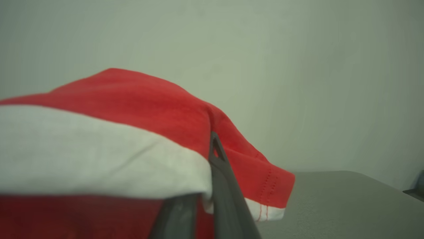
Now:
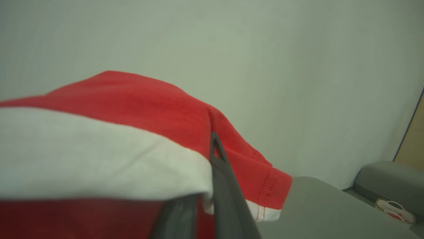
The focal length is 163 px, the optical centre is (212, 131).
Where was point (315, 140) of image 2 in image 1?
[345, 135]
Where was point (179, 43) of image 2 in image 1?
[218, 69]
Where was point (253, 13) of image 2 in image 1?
[273, 37]
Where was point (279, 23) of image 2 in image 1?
[297, 40]
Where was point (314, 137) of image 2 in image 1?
[344, 133]
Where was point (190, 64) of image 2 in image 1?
[227, 82]
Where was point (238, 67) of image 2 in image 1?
[264, 79]
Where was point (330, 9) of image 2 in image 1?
[345, 18]
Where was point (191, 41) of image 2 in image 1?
[227, 66]
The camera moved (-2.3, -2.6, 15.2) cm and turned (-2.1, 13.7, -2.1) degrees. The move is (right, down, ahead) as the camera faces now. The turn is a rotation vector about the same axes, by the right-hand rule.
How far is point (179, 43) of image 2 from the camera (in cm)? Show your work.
Match in image 1: (218, 69)
Lens distortion: small
Without the rotation = (218, 69) rotated by (2.1, -13.7, 2.1) degrees = (181, 60)
Shift in y = 60 - 43 = 17 px
Pixels from centre = 60 - 131 = -71 px
Depth = (focal length × move down - pixels from centre × move ahead) / shift = (163 × (-2.6) - (-71) × 15.2) / 17 = (-423.8 - (-1079.2)) / 17 = 655.4 / 17 = 38.6 cm
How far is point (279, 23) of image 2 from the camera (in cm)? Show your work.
Match in image 1: (297, 40)
Lens distortion: small
Without the rotation = (297, 40) rotated by (2.1, -13.7, 2.1) degrees = (256, 43)
Shift in x = 256 - 279 = -23 px
Pixels from centre = 256 - 212 = 44 px
Depth = (focal length × move right - pixels from centre × move ahead) / shift = (163 × (-2.3) - 44 × 15.2) / (-23) = (-374.9 - 668.8) / (-23) = -1043.7 / (-23) = 45.4 cm
